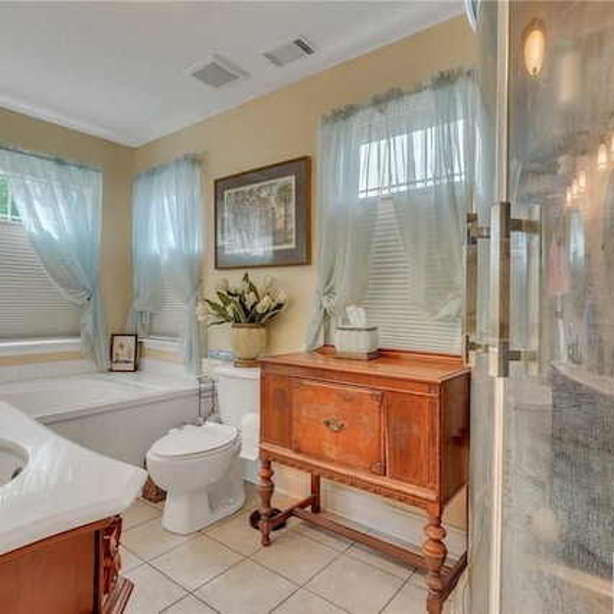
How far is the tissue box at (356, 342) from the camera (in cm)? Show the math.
Endpoints: (334, 342), (379, 342)
Real size ≈ 21.1 cm
Size in pixels = 379 - 334 = 45 px
Focal length ≈ 410 px
Distance = focal length × real size / size in pixels = 410 × 21.1 / 45 = 192.2 cm
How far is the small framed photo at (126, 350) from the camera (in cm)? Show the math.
Endpoints: (124, 333), (124, 372)
Real size ≈ 31.9 cm
Size in pixels = 372 - 333 = 39 px
Distance = focal length × real size / size in pixels = 410 × 31.9 / 39 = 335.4 cm
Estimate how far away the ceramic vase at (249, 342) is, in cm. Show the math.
Endpoints: (249, 323), (249, 367)
Real size ≈ 26.0 cm
Size in pixels = 367 - 323 = 44 px
Distance = focal length × real size / size in pixels = 410 × 26.0 / 44 = 242.3 cm
